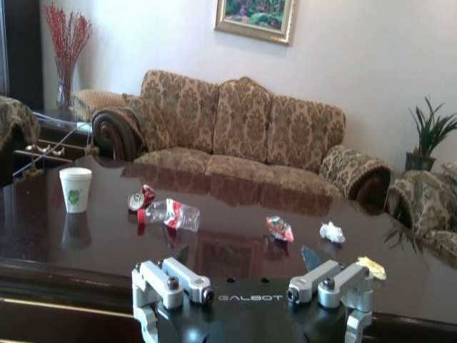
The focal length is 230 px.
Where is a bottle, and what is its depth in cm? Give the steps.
Location: (176, 214)
Edges: (143, 209), (199, 218)
Size in pixels = sqrt((199 - 143)**2 + (218 - 209)**2) = 57 px
Actual size ~ 18.2 cm
Depth = focal length * actual size / size in pixels = 230 * 18.2 / 57 = 73.4 cm
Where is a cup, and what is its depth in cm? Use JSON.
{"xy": [75, 179], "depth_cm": 68.7}
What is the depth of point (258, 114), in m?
2.27
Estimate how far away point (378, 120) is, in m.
2.58
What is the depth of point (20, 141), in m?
1.23
